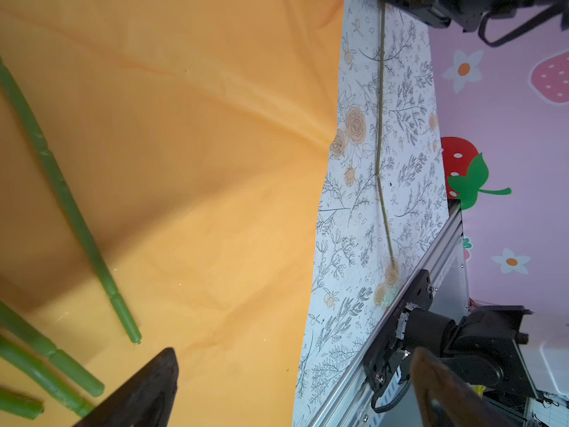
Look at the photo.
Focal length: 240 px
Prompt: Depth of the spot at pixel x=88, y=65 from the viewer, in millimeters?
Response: Approx. 133 mm.

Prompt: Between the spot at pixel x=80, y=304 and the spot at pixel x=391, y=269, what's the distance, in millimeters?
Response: Approx. 336 mm.

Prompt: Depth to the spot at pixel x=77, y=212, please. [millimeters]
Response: Approx. 130 mm.

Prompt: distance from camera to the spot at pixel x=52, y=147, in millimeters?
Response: Approx. 125 mm.

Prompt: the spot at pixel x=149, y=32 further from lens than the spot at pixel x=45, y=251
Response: Yes.

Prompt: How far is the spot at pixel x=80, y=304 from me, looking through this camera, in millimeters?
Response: Approx. 132 mm.

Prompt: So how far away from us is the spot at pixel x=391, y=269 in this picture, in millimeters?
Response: Approx. 336 mm.

